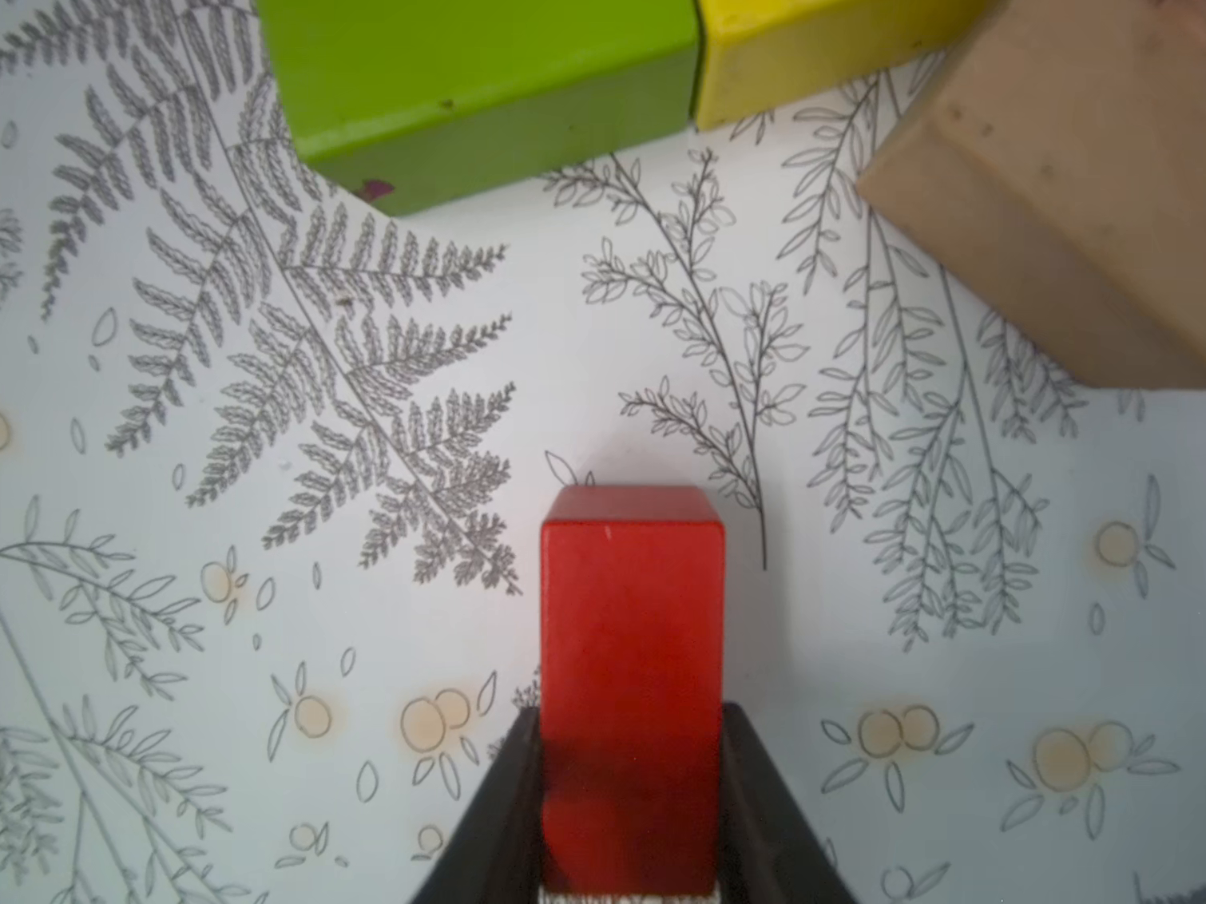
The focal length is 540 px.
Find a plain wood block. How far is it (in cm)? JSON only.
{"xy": [1118, 196], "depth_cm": 7.6}
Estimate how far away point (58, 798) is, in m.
0.121
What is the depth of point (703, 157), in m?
0.105
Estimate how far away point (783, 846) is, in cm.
6.5
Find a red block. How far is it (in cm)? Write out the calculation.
Pixel: (633, 546)
Edge pixels: (541, 690), (720, 691)
Size in pixels = √((720 − 541)² + (691 − 690)²) = 179 px
Physical size ≈ 2.8 cm
Distance from the camera = focal length × physical size / size in pixels = 540 × 2.8 / 179 = 8.4 cm
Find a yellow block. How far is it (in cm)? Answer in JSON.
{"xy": [815, 17], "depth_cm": 7.7}
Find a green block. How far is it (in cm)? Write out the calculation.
Pixel: (468, 67)
Edge pixels: (276, 80), (694, 80)
Size in pixels = 694 − 276 = 418 px
Physical size ≈ 6.3 cm
Distance from the camera = focal length × physical size / size in pixels = 540 × 6.3 / 418 = 8.1 cm
